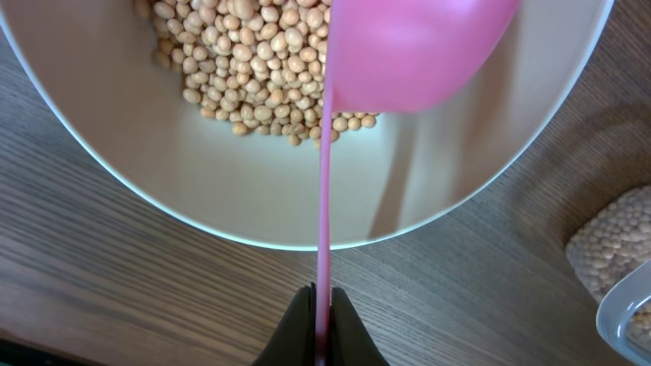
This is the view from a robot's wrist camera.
the point at (333, 224) camera range: 0.135 m
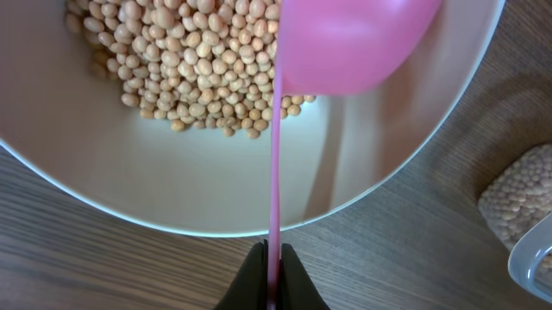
the point at (468, 187) camera range: 0.244 m
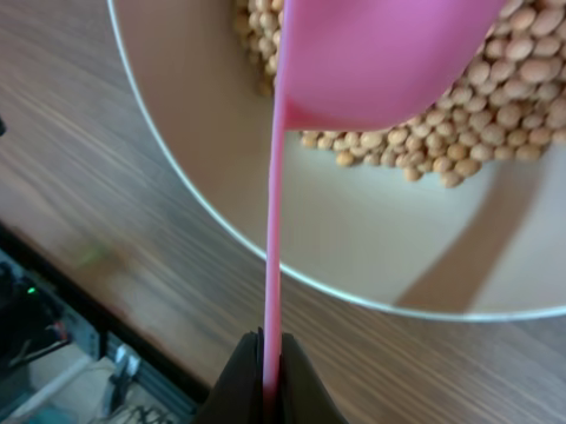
the point at (38, 256) camera range: 0.455 m
